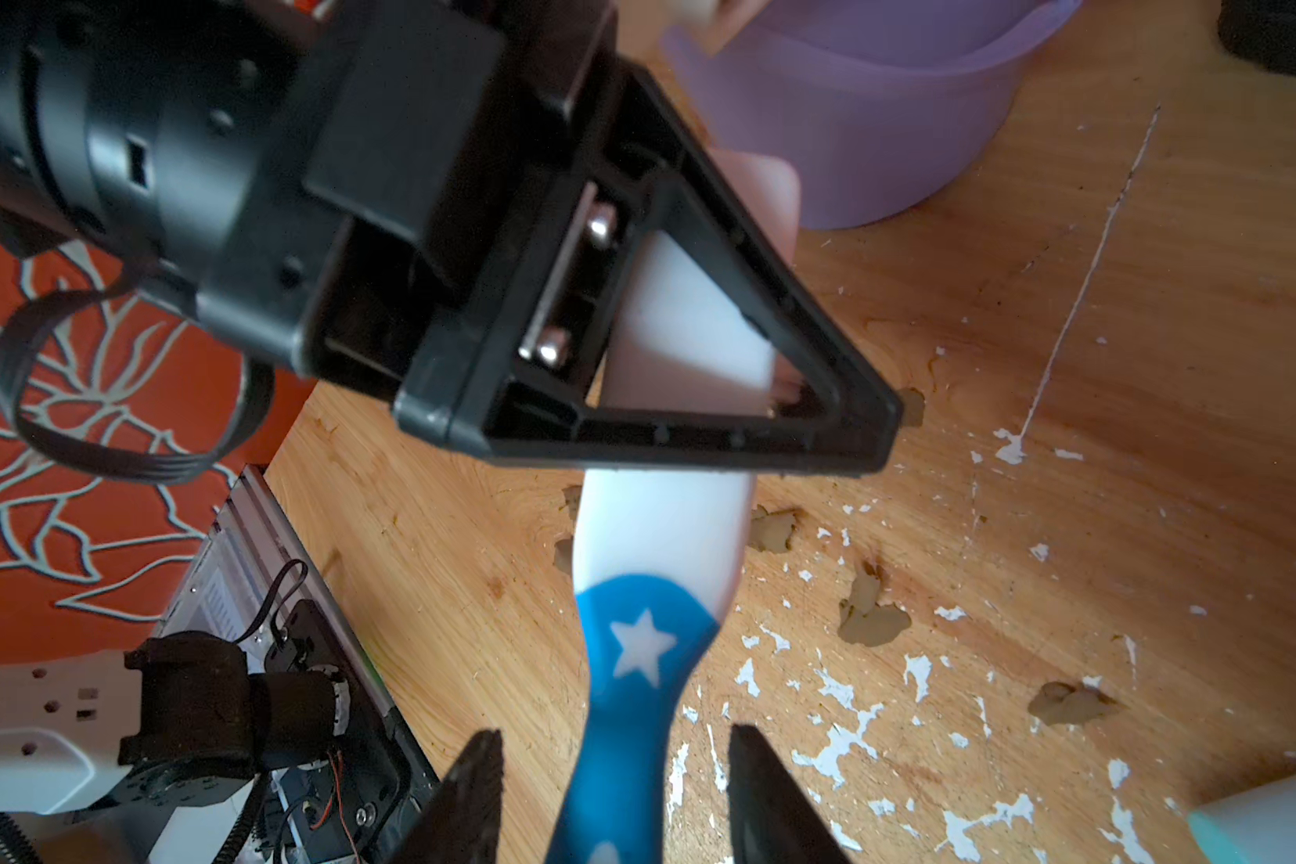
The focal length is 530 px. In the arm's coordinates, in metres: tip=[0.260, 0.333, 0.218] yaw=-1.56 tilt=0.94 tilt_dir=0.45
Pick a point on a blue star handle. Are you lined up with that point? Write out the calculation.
Blue star handle: at (650, 631)
Spot straight below the gripper: (619, 758)
Offset right in the image ~ 0.008 m
Offset up in the image ~ 0.020 m
Image right, in the arm's axes = (cos(yaw), sin(yaw)) = (cos(-1.56), sin(-1.56)) = (0.011, -1.000)
Image up, in the arm's axes = (-sin(yaw), cos(yaw)) = (1.000, 0.011)
Move = offset right * image right + offset up * image up = 0.008 * (0.011, -1.000) + 0.020 * (1.000, 0.011) = (0.020, -0.008) m
Goal = tip + move = (0.260, 0.333) + (0.020, -0.008) = (0.280, 0.325) m
Distance to move = sqrt(0.020**2 + (-0.008)**2) = 0.022 m
Lined up (within 0.02 m)? 0.022 >= 0.02, so no
